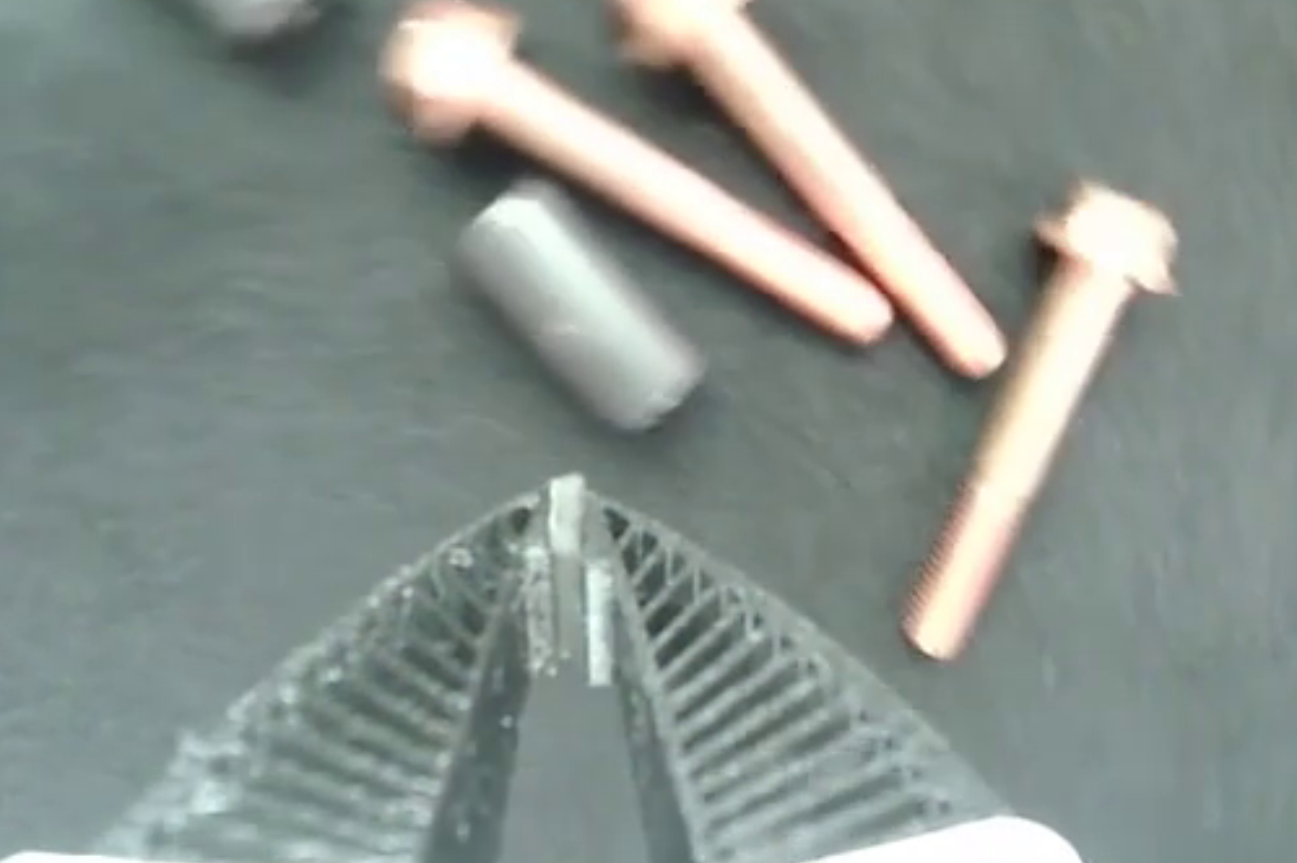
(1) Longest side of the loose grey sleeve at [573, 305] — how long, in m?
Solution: I make the loose grey sleeve at [573, 305] about 0.04 m.
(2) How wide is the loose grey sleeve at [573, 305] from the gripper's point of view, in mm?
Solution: The loose grey sleeve at [573, 305]: about 16 mm.
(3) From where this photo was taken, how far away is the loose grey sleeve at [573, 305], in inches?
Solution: 6 in, roughly.
